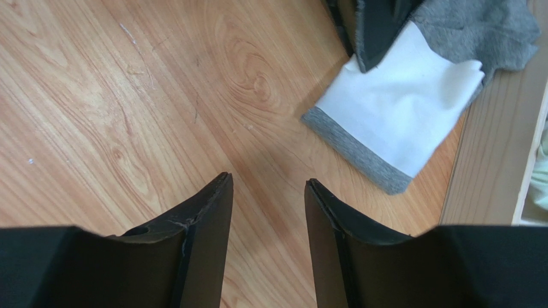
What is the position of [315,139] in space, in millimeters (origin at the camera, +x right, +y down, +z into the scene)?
(30, -9, 185)

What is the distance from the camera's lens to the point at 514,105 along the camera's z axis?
0.600 ft

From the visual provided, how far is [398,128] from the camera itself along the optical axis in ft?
0.56

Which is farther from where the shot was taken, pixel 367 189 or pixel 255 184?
pixel 367 189

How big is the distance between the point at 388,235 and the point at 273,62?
0.13m

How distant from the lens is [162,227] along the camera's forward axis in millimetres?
81

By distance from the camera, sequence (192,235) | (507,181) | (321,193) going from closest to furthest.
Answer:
(192,235) → (321,193) → (507,181)

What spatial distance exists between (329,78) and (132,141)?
0.13 meters

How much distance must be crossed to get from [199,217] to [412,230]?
0.18m

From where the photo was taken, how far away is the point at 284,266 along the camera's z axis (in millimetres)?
186

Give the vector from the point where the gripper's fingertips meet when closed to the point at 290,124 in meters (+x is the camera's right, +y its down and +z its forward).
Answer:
(0.014, -0.036, 0.031)

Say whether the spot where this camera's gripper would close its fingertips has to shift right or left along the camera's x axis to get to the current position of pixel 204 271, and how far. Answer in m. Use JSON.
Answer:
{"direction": "left", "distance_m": 0.020}

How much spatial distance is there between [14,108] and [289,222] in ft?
0.55

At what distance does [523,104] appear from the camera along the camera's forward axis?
0.18 metres

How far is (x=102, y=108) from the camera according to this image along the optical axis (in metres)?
0.15

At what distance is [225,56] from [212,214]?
106 millimetres

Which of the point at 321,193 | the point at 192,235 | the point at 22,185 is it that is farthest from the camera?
the point at 22,185

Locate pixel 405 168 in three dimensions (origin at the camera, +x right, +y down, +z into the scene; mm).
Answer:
(84, 10, 171)

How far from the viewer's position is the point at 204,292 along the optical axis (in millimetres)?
86

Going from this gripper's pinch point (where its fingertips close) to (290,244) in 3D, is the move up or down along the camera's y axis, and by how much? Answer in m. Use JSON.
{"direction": "down", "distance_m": 0.045}

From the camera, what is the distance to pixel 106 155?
0.15m

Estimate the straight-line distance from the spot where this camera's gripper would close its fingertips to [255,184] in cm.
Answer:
2.9

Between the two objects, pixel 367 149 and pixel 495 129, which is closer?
pixel 367 149

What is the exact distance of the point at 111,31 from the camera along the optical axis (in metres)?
0.15

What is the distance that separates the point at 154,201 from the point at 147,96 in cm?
6.1

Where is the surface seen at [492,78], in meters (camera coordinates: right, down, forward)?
(0.164, -0.055, 0.201)

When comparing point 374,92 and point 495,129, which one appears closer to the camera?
point 374,92
